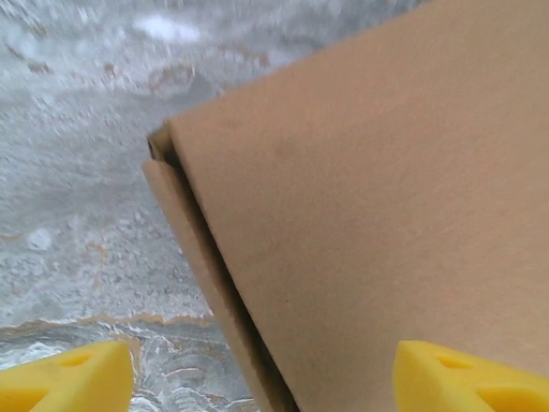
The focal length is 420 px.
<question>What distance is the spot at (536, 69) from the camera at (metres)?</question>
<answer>0.142 m</answer>
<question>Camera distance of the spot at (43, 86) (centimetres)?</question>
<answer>19.3 cm</answer>
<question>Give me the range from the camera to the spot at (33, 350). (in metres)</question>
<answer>0.174 m</answer>
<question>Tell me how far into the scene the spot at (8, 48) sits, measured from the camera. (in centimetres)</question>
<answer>19.6 cm</answer>
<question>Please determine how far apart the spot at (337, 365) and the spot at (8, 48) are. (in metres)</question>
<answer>0.204 m</answer>
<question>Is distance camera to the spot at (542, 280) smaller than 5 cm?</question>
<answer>no</answer>
